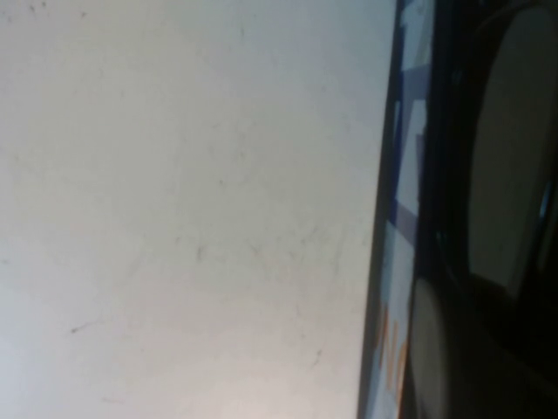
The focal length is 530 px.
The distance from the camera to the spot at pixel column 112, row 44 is 0.166m.
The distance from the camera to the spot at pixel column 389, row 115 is 0.166m.
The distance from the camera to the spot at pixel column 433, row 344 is 0.105m.
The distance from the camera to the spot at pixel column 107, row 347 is 0.182m.
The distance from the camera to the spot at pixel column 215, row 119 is 0.168m.
